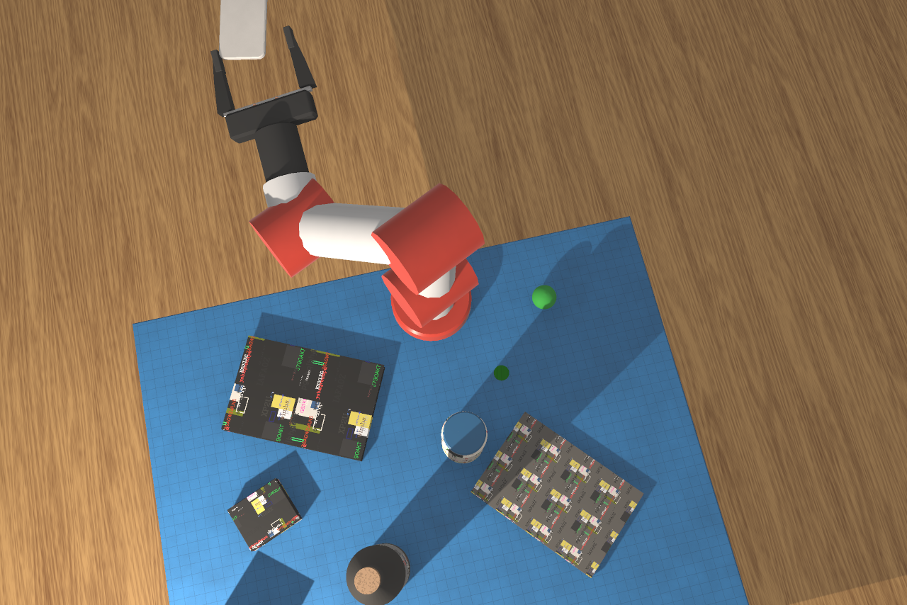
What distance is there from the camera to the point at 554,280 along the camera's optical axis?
4.526ft

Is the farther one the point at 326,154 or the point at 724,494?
the point at 326,154

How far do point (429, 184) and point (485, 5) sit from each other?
0.619m

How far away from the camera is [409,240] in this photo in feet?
3.324

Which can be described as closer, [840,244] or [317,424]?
[317,424]

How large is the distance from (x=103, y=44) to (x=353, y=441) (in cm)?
180.5

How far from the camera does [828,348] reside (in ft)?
7.423

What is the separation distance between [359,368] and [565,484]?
0.371 m

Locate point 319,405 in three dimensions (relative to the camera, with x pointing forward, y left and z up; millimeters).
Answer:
(1301, 211, -162)

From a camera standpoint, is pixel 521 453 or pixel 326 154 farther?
pixel 326 154

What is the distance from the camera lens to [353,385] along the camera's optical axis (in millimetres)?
1310

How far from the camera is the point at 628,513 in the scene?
1269 mm

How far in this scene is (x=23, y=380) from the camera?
2.221m

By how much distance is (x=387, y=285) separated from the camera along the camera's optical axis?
4.121 ft

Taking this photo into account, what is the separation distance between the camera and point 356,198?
236.8 centimetres

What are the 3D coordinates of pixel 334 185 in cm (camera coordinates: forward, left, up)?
(237.8, 34.4, 33.6)

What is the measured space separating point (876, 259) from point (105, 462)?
7.147 feet
